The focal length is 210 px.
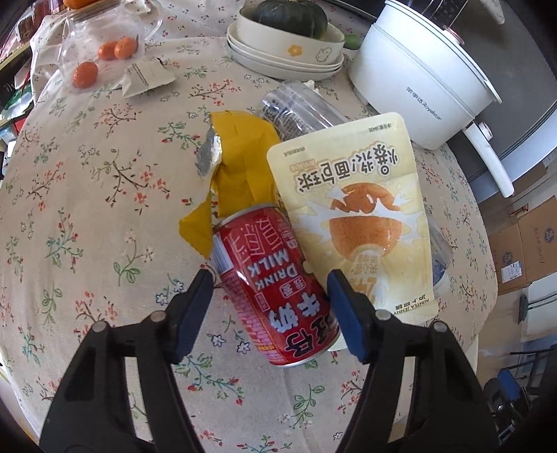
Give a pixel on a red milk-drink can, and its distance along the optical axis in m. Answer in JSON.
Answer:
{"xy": [275, 296], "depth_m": 0.096}

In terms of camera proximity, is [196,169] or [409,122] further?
[409,122]

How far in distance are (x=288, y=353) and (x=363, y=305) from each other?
4.4 cm

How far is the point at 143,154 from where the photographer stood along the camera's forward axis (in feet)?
0.515

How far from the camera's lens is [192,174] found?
163 millimetres

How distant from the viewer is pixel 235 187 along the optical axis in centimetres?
14.3

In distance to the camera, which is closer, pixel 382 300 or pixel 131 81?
pixel 382 300

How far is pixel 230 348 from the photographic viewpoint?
12.2cm

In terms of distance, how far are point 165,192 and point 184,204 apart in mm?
19

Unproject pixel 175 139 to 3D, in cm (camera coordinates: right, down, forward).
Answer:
(-8.4, -7.2, 17.0)

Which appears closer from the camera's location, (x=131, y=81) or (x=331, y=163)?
(x=331, y=163)

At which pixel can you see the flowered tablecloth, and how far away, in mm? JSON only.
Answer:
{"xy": [104, 209], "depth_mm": 132}

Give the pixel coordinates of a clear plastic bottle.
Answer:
[299,107]

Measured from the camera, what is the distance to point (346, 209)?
4.94 inches

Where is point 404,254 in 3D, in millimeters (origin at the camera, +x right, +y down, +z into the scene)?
(89, 23, 120)

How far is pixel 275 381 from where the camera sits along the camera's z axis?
119 mm

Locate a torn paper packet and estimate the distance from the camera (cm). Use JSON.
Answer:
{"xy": [146, 78], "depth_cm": 16.6}

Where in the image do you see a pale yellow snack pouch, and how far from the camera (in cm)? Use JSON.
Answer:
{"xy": [355, 209], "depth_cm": 12.5}

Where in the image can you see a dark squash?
(291, 18)

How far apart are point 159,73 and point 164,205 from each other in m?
0.163

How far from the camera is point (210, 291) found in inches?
4.19

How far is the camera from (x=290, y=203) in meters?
0.126

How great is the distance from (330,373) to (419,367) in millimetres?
97
